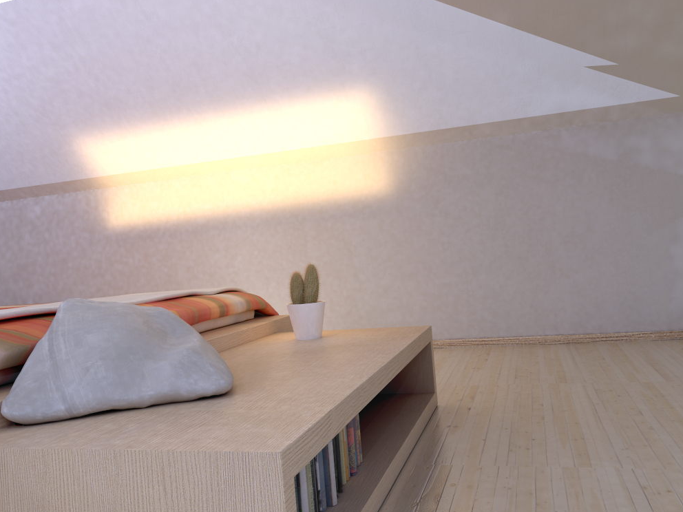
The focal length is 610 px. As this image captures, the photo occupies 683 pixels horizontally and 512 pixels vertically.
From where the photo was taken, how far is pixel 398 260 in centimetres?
379

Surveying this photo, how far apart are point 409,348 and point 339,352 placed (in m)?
0.22

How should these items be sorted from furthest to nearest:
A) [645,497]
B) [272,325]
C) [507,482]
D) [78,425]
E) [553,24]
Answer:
[553,24] → [272,325] → [507,482] → [645,497] → [78,425]

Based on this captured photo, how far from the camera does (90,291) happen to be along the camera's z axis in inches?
175

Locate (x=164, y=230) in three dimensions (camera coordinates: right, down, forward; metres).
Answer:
(-1.23, -0.18, 4.26)

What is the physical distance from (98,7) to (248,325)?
7.23ft

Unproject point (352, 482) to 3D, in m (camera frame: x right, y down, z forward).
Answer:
(0.03, 0.54, 1.44)

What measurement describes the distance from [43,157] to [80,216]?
478 mm

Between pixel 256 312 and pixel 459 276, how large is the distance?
4.67ft

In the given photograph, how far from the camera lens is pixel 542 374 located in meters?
2.73

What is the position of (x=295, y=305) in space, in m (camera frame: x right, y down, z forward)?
(-0.17, 0.18, 2.19)

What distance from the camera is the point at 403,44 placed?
3.30 m

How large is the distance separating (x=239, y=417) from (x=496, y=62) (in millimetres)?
2733

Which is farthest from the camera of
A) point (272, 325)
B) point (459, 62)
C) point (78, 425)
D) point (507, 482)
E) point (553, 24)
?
point (459, 62)

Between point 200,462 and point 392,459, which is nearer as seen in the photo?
point 200,462

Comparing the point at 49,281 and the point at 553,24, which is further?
the point at 49,281

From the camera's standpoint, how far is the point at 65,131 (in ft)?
13.4

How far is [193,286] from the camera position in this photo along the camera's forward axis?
13.8 feet

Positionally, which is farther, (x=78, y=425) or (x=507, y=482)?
(x=507, y=482)

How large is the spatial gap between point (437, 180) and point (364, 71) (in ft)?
2.57

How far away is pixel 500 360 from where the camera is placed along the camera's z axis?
10.3ft

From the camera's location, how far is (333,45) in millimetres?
3367

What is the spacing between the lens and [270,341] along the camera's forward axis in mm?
2240
